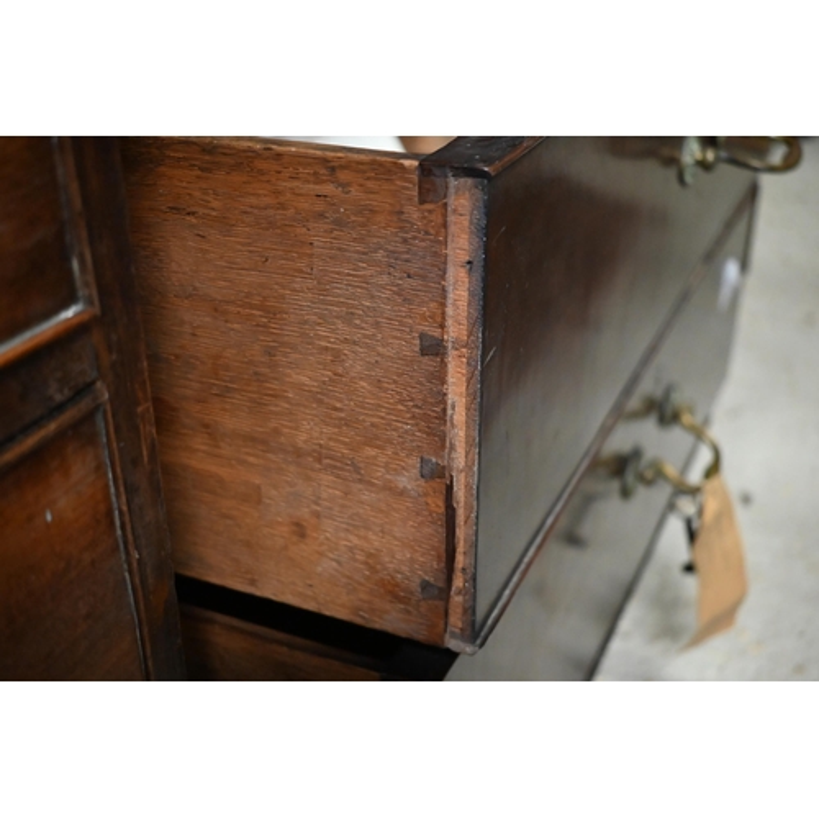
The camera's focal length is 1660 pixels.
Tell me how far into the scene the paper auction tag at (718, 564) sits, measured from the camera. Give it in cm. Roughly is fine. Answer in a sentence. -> The paper auction tag at (718, 564) lies at roughly 104 centimetres from the camera.
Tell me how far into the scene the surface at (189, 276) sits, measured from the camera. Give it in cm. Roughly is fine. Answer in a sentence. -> The surface at (189, 276) lies at roughly 69 centimetres from the camera.
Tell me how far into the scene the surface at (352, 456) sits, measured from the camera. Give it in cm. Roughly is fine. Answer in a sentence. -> The surface at (352, 456) lies at roughly 71 centimetres from the camera.
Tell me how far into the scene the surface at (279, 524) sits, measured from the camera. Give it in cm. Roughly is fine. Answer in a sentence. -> The surface at (279, 524) lies at roughly 75 centimetres from the camera.
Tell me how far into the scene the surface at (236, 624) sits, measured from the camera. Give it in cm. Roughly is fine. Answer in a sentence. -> The surface at (236, 624) lies at roughly 80 centimetres from the camera.
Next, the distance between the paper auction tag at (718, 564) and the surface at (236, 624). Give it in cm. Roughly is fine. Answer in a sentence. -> The straight-line distance between the paper auction tag at (718, 564) and the surface at (236, 624) is 36 centimetres.
